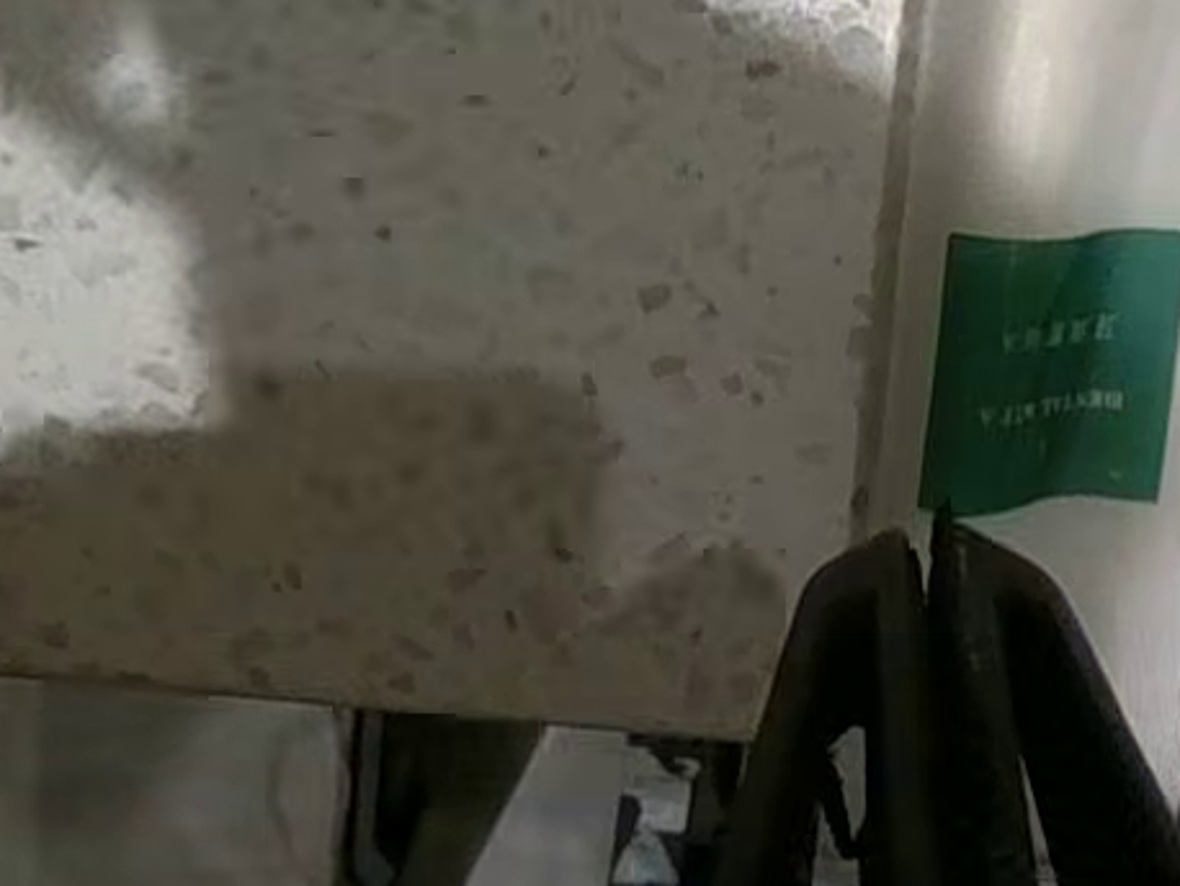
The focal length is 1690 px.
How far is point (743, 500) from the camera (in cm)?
18.1
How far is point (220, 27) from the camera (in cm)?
15.3
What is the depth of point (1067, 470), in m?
0.18
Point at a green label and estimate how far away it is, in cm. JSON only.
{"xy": [1055, 325], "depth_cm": 16.8}
